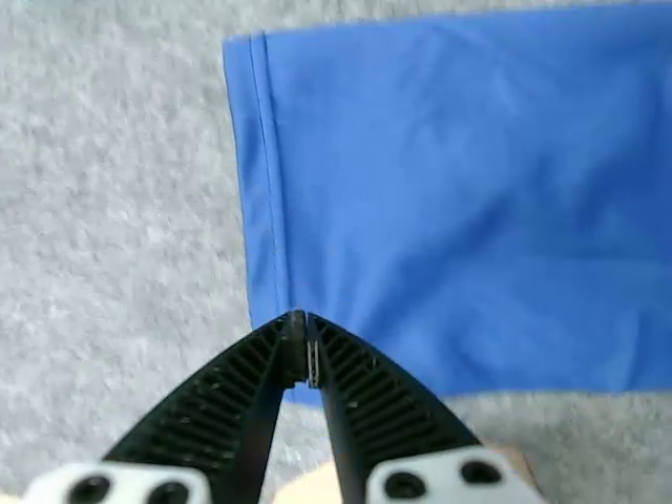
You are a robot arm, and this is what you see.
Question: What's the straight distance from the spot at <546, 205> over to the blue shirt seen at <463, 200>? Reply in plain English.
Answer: The vector from the spot at <546, 205> to the blue shirt seen at <463, 200> has a length of 3.4 cm.

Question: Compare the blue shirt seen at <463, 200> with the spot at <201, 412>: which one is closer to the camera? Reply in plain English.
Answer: In the depth comparison of the blue shirt seen at <463, 200> and the spot at <201, 412>, the closer one is the spot at <201, 412>.

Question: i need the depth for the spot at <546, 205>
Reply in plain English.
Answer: The estimated depth of the spot at <546, 205> from the camera is 20.1 cm.

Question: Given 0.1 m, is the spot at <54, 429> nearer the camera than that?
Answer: No

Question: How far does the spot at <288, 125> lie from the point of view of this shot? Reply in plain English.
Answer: Along the camera's viewing axis, the spot at <288, 125> is 20.8 cm out.

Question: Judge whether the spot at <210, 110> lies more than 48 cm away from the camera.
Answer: No

